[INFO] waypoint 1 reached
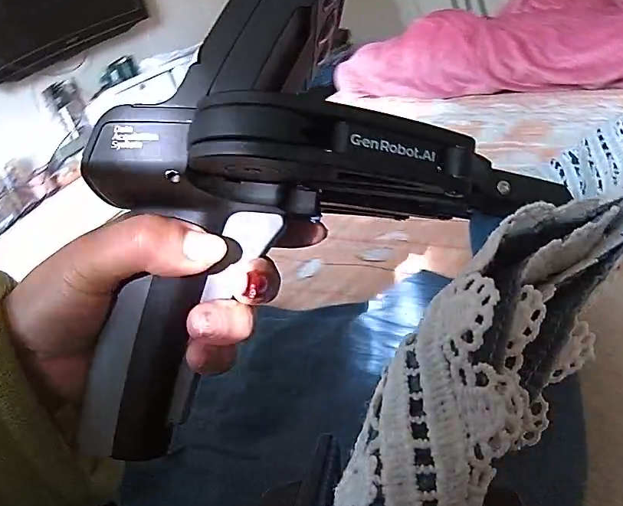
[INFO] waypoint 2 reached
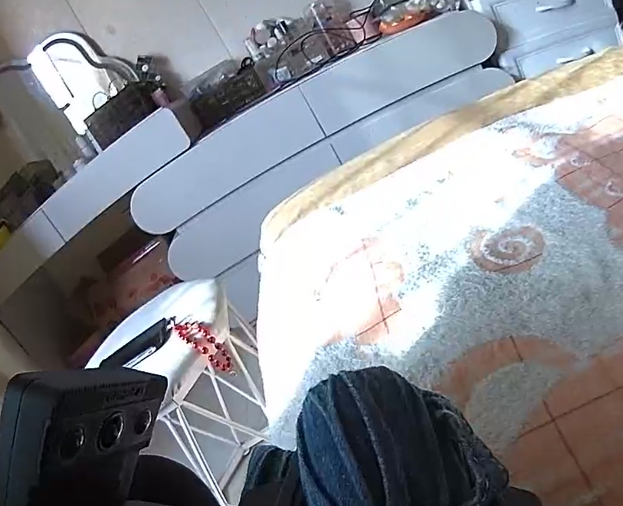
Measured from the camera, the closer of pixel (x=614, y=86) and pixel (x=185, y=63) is pixel (x=614, y=86).
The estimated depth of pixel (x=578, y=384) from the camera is 9 in.
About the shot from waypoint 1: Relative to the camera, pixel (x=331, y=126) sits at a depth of 5 in.
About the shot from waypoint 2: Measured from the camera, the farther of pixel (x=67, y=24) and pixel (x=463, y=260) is pixel (x=67, y=24).
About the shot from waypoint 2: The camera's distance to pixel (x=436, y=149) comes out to 24 in.
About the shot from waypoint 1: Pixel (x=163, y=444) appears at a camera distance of 7 in.
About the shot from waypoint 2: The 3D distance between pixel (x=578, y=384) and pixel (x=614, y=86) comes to 19 in.
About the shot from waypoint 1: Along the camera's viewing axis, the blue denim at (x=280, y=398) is 11 in out.
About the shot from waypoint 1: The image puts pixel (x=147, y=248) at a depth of 6 in.
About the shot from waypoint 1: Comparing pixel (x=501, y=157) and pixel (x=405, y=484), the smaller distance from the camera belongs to pixel (x=405, y=484).
